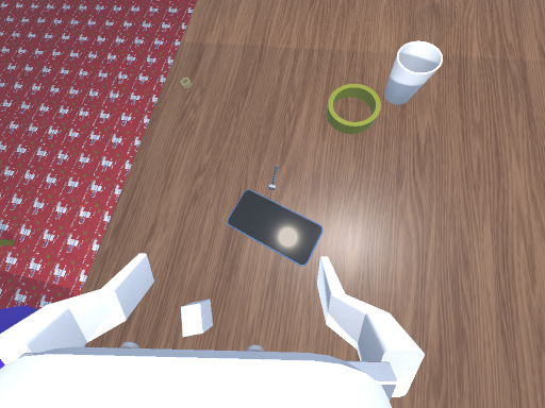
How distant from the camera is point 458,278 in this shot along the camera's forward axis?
31.5 cm

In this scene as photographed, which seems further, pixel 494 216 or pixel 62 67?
pixel 62 67

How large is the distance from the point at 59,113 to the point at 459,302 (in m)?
2.673

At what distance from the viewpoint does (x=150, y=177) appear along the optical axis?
0.413 m

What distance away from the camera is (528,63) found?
1.316ft

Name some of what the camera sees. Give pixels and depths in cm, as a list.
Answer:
- phone (276,226): 35.5 cm
- bolt (273,185): 37.0 cm
- nut (185,83): 45.7 cm
- cup (414,62): 37.1 cm
- block (196,318): 29.9 cm

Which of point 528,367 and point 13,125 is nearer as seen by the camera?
point 528,367

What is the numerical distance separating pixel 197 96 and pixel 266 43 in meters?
0.201

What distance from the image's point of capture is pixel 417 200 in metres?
0.352

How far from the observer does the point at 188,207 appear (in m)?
0.388

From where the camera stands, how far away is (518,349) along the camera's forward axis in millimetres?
285

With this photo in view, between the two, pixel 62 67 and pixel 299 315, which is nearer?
pixel 299 315

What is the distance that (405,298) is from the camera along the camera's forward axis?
31.5cm

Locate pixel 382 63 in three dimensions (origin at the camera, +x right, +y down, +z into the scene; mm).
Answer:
(226, -290, 434)

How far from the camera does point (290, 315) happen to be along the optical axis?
12.74 inches

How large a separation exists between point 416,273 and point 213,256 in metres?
0.323

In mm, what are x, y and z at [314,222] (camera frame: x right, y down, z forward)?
(70, 31, 351)

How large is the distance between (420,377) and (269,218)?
305 mm
